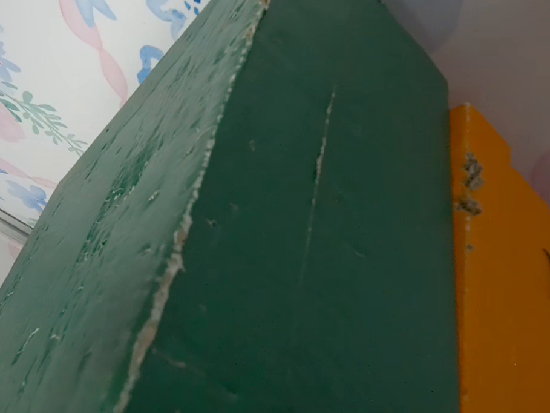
depth from camera for point [284, 93]
Measure in cm. Tell me briefly.
Close to 13.0 cm.
Between point [379, 227] and point [161, 20], which is further from where the shot was taken? Tell me briefly.
Point [161, 20], I'd say.
What depth would a depth sensor at the camera report for point [451, 224]? Measure in cm. Tell me briefly.
About 19.0 cm.
Depth estimate for point [411, 355], please. Measure in cm. Tell me briefly.
I'd estimate 14.0 cm.
If I drew a straight line from point [42, 63] to point [161, 20], how long would it be? Measure in cm. Tell me briefly.
Roughly 15.5 cm.
